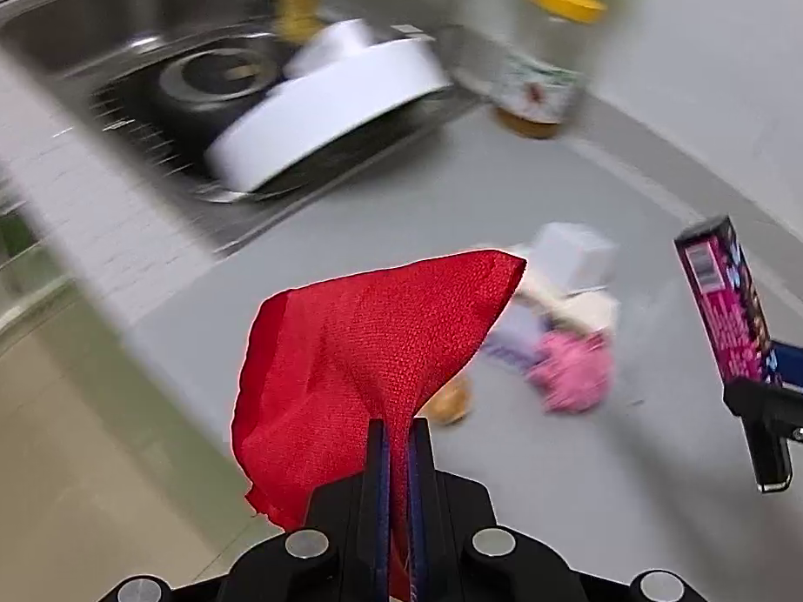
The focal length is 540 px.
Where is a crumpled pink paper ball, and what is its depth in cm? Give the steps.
Location: (572, 371)
Opposite edges: (565, 413), (574, 333)
Size in pixels = √((574 − 565)² + (413 − 333)²) = 81 px
True size ≈ 5.5 cm
Depth = focal length × true size / size in pixels = 540 × 5.5 / 81 = 36.7 cm
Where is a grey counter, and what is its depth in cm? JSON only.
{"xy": [640, 207], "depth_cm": 55.0}
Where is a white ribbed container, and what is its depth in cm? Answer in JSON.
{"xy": [572, 253], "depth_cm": 38.3}
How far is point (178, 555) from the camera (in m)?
0.958
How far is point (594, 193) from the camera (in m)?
0.543
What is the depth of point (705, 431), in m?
0.375
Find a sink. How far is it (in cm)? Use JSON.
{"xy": [144, 7], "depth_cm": 81.4}
